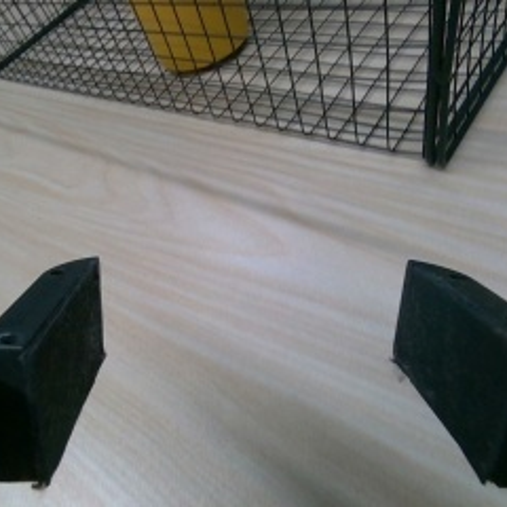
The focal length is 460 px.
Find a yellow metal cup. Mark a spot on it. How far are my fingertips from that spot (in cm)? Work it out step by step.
Where the fingertips would meet: at (240, 280), depth ≈ 11.2 cm
Yellow metal cup: at (197, 36), depth ≈ 25.2 cm
Forward = object depth - fingertip depth = 25.2 - 11.2 = 14.0 cm
Right of the fingertips ≈ -1.3 cm
Down from the fingertips ≈ -12.5 cm
Distance = √(forward² + right² + down²) = √(14.0² + (-1.3)² + (-12.5)²) = 18.8 cm
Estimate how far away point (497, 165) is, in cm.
16.5
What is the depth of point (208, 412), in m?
0.144
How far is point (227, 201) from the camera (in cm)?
19.9
